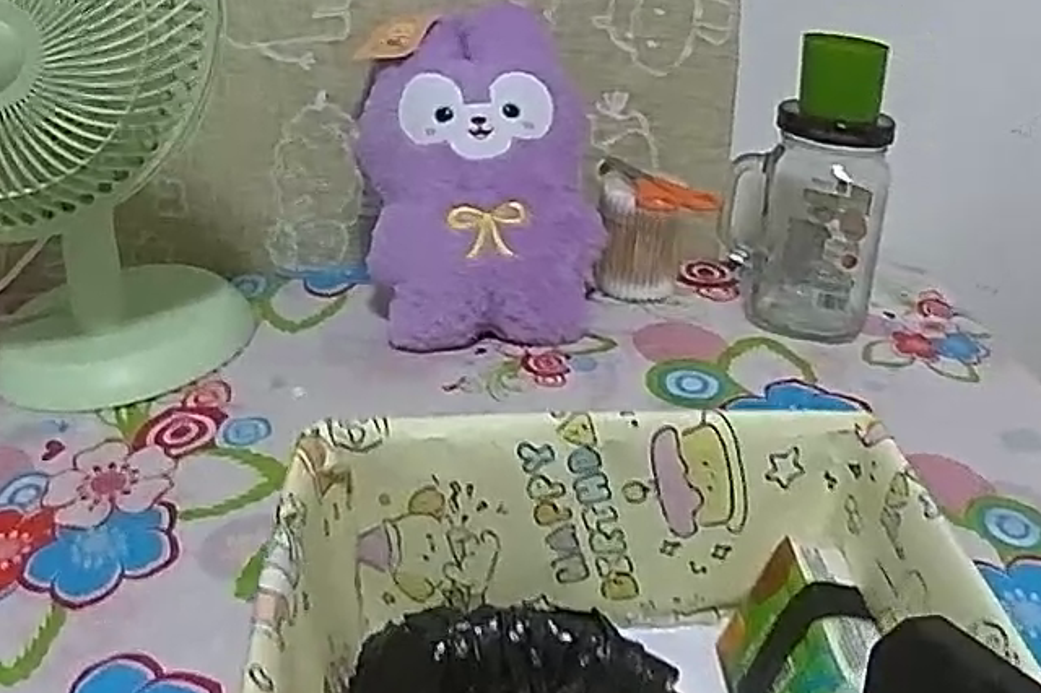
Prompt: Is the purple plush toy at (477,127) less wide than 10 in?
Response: yes

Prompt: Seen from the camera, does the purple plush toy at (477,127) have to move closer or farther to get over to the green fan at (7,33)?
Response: closer

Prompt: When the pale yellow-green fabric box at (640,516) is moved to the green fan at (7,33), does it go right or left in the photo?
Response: left

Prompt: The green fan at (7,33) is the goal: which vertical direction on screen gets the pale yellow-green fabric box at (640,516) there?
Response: up

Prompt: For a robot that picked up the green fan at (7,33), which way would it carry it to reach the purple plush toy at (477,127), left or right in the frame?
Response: right

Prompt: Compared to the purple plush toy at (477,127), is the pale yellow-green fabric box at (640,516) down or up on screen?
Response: down

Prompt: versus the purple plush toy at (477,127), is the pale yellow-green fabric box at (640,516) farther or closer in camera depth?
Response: closer

